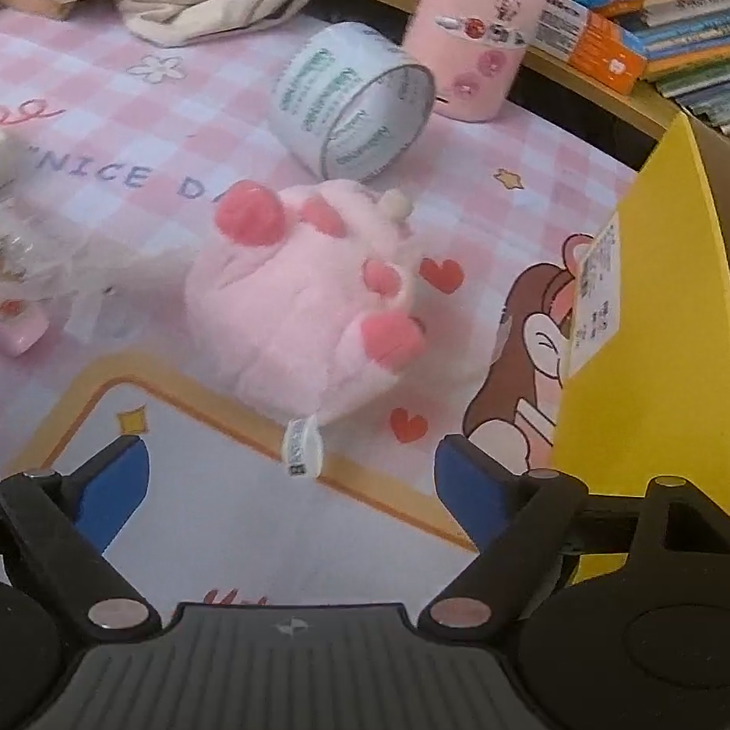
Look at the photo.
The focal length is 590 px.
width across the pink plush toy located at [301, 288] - 8 centimetres
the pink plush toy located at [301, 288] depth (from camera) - 18 centimetres
